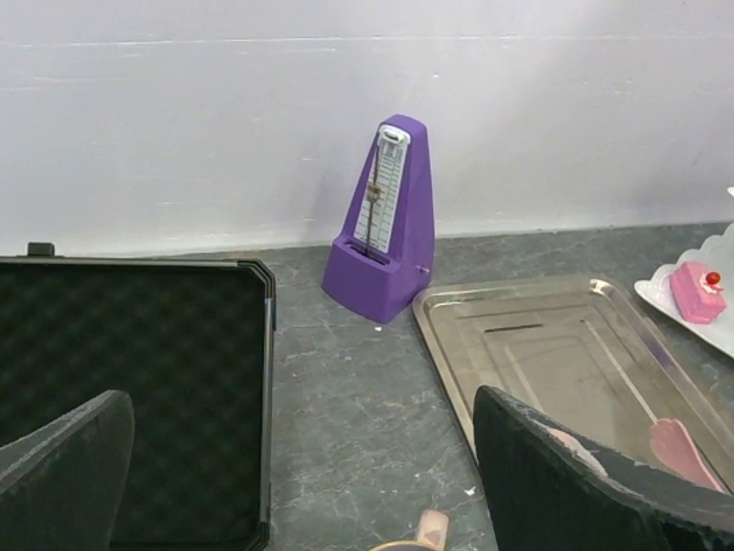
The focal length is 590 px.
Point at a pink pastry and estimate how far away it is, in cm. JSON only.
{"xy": [696, 287], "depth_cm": 64.3}
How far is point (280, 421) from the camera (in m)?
0.55
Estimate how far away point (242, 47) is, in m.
0.59
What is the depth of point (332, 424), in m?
0.55
